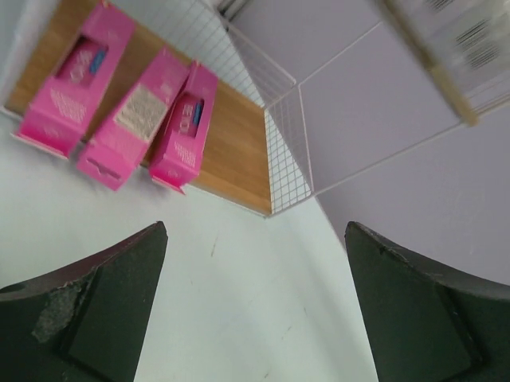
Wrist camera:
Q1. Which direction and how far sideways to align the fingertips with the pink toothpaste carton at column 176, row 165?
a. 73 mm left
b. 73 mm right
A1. a

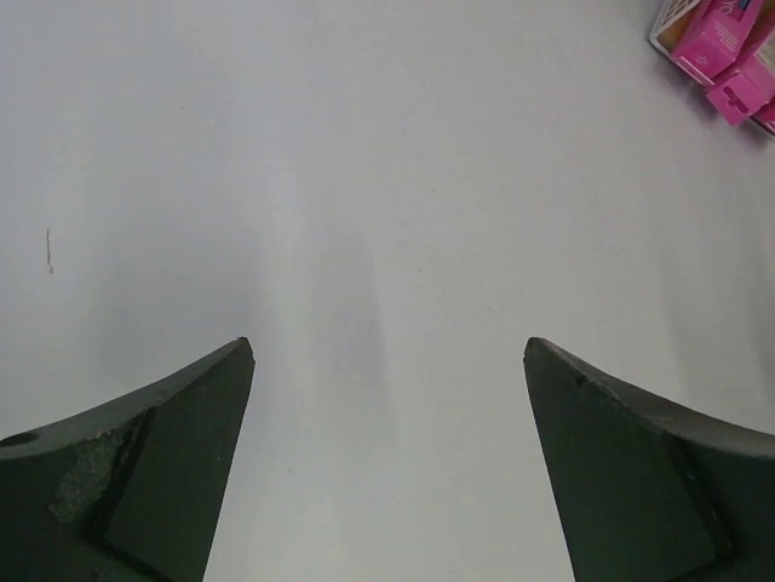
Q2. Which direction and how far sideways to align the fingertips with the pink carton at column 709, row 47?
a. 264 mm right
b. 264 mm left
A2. a

